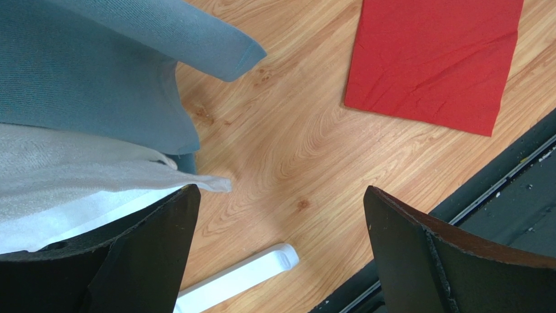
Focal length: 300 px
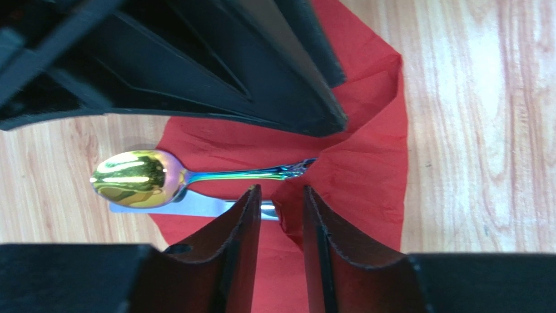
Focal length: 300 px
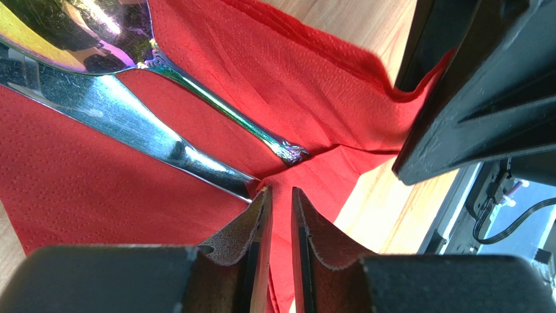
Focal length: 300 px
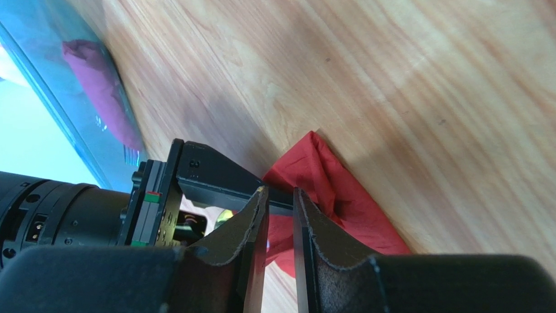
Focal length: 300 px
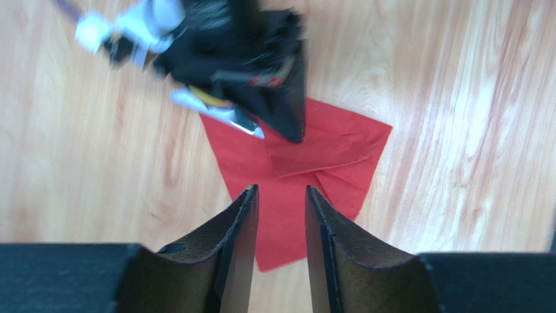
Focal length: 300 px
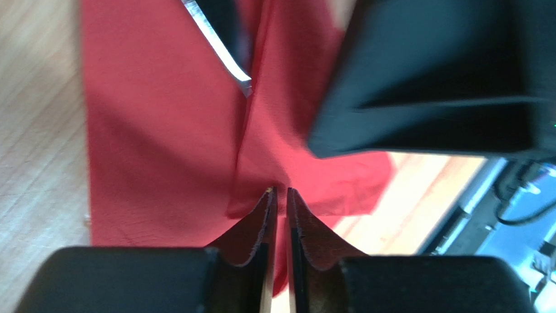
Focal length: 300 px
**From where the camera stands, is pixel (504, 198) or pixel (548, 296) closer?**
pixel (504, 198)

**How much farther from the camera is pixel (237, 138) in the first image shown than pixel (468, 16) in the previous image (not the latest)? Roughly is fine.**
12 centimeters

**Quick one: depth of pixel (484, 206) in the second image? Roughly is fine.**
about 14 centimeters

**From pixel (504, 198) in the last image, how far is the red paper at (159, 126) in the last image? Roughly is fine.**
about 41 centimeters

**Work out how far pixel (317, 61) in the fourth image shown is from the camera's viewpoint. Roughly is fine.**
about 12 centimeters

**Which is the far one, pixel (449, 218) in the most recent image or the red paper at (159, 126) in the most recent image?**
pixel (449, 218) in the most recent image

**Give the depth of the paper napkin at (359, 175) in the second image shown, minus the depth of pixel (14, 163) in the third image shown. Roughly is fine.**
7 centimeters

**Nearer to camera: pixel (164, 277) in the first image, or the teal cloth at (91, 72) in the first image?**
pixel (164, 277) in the first image

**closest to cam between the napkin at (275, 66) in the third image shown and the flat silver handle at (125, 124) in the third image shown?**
the flat silver handle

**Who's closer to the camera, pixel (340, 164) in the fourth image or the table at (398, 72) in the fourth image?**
the table at (398, 72) in the fourth image

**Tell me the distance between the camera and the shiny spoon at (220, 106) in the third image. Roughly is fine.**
about 13 centimeters

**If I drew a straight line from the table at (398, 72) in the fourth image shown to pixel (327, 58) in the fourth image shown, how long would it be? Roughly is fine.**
about 3 centimeters

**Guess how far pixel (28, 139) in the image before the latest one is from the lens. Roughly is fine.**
about 38 centimeters

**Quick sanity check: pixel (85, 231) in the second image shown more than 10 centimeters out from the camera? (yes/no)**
yes

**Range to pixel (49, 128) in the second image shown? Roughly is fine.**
about 27 centimeters

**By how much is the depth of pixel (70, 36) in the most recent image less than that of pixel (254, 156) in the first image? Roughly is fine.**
29 centimeters

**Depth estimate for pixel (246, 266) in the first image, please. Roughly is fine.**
about 36 centimeters

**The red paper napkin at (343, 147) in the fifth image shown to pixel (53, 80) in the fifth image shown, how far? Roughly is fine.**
about 36 centimeters

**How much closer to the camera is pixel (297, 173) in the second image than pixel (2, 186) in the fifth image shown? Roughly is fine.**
21 centimeters

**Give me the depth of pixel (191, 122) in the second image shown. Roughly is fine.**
about 20 centimeters

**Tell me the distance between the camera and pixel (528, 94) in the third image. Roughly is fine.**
about 9 centimeters

